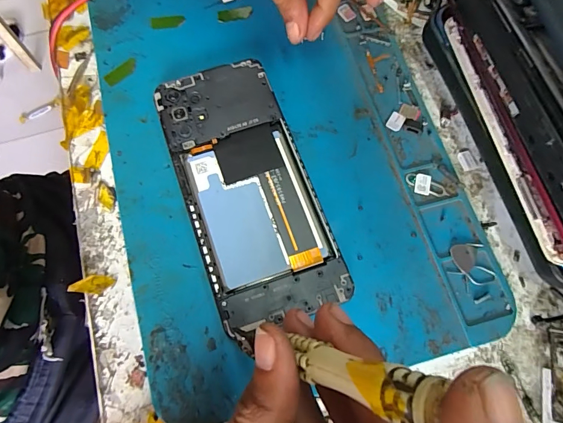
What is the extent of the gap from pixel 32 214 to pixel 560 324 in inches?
18.80

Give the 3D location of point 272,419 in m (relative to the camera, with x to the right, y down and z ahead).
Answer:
(-0.003, 0.062, 0.113)

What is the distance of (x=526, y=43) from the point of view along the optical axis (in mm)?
178

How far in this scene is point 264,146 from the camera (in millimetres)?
222

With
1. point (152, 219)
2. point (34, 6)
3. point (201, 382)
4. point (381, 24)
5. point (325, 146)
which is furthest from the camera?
point (34, 6)

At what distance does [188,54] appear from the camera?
0.246m

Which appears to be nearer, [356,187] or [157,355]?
[157,355]

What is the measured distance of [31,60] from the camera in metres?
1.184

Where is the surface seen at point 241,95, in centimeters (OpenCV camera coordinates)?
(-2.6, -7.3, 23.2)

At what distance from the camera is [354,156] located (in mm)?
234

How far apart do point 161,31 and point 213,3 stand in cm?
4.2

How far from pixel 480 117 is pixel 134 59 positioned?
213mm

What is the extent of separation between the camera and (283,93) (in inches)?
9.52

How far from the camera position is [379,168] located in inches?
9.19

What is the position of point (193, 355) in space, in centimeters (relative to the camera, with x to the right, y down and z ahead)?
(-4.6, 7.5, 19.2)

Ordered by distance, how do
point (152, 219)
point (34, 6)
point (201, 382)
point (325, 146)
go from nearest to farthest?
1. point (201, 382)
2. point (152, 219)
3. point (325, 146)
4. point (34, 6)

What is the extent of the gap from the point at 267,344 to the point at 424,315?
0.123 metres

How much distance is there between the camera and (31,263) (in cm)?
36.0

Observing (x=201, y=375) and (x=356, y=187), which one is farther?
(x=356, y=187)

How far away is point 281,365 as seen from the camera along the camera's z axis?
0.385 feet

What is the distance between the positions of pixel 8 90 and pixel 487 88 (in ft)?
4.908

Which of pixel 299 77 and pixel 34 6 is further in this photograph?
pixel 34 6

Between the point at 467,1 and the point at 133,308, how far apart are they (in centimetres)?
24.2
